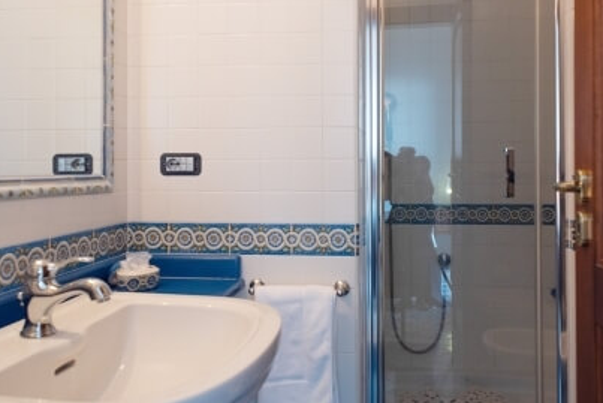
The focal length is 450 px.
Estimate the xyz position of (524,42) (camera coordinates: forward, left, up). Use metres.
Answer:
(1.90, -1.00, 0.71)

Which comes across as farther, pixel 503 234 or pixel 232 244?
pixel 503 234

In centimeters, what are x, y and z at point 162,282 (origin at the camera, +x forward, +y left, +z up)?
(146, 43, -25)

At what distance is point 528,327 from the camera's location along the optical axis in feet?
6.61

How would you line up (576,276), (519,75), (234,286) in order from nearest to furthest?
1. (576,276)
2. (234,286)
3. (519,75)

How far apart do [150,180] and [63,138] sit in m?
0.34

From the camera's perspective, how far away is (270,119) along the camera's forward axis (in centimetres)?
146

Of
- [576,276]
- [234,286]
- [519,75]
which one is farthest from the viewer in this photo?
[519,75]

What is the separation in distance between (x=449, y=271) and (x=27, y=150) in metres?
1.83

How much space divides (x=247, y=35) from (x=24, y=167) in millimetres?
754

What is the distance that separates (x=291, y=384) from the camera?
4.77ft

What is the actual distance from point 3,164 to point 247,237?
2.33 feet

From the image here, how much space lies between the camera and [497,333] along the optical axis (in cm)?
215

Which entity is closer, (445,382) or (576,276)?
(576,276)

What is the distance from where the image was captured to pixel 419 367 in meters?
2.19

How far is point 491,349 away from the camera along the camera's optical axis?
2165 mm

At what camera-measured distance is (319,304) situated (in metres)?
1.44

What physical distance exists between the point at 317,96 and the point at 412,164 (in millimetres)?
861

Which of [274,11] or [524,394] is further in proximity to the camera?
[524,394]

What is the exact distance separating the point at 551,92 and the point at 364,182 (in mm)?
856

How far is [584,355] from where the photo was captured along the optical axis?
867 mm

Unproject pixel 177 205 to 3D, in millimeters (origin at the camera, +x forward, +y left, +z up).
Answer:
(1535, 415, -10)

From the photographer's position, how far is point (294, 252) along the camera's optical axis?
1496 millimetres
